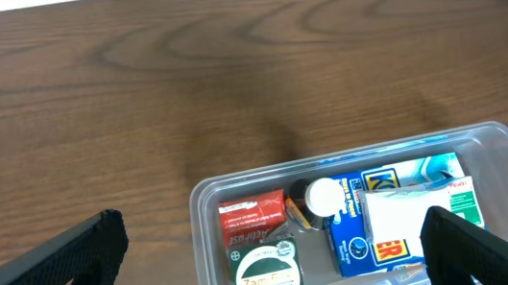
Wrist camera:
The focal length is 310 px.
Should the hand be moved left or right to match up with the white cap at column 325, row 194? right
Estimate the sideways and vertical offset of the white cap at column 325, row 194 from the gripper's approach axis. Right: 4.8 centimeters and down: 9.8 centimeters.
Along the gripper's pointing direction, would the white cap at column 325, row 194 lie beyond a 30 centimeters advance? No.
